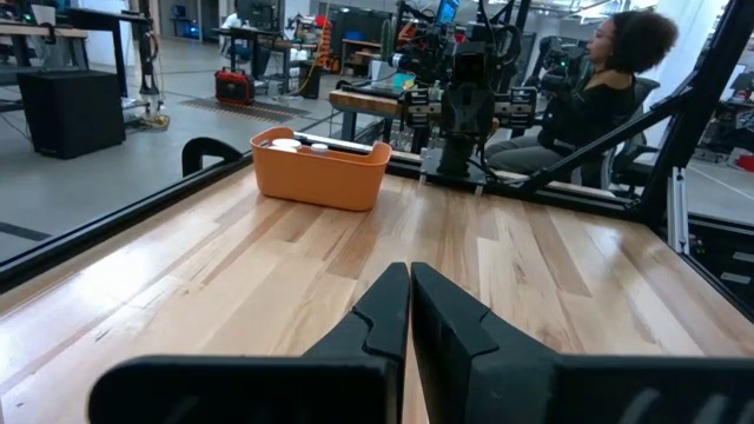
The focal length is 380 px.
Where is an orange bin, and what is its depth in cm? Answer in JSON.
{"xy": [333, 180], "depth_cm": 53.4}
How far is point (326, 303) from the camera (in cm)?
36.2
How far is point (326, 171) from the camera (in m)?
0.527
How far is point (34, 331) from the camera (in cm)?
28.4
